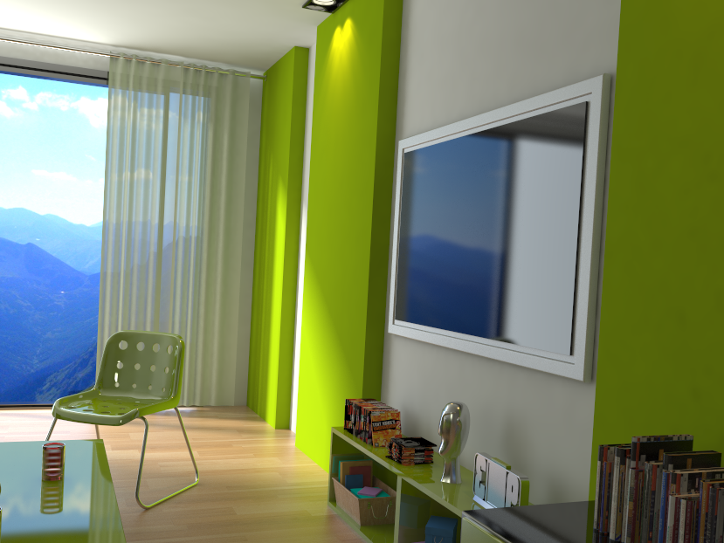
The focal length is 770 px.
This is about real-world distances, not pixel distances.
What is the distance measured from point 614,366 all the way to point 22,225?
35.3ft

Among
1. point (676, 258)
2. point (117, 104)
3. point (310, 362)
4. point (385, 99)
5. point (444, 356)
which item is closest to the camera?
point (676, 258)

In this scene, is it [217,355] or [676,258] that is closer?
[676,258]

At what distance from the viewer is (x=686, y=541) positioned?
1.47 m

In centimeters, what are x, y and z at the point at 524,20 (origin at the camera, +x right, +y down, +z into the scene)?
(59, -91, 283)

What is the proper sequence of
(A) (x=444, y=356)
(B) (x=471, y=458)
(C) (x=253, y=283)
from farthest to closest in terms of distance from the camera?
(C) (x=253, y=283) → (A) (x=444, y=356) → (B) (x=471, y=458)

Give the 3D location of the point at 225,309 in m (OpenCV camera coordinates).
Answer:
(-1.05, 0.29, 5.98)

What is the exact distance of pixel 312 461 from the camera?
4.52 m

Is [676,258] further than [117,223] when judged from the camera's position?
No

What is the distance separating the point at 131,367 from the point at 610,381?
2.69m

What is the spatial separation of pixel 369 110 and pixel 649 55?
2047 millimetres

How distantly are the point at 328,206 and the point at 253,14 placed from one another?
128 centimetres

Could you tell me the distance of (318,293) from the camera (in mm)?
4596

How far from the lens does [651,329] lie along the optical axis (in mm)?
1982

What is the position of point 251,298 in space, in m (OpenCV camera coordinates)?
(-0.87, 0.22, 6.18)

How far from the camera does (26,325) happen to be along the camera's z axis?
1132 cm

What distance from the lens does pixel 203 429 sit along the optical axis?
17.2 ft

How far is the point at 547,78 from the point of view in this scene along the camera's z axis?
267cm

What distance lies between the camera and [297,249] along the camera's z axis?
5.38m

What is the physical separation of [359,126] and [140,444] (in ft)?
7.68

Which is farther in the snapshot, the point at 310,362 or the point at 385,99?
the point at 310,362

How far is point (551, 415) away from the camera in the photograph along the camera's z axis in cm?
254

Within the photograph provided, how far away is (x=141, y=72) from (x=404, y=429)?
11.7 feet
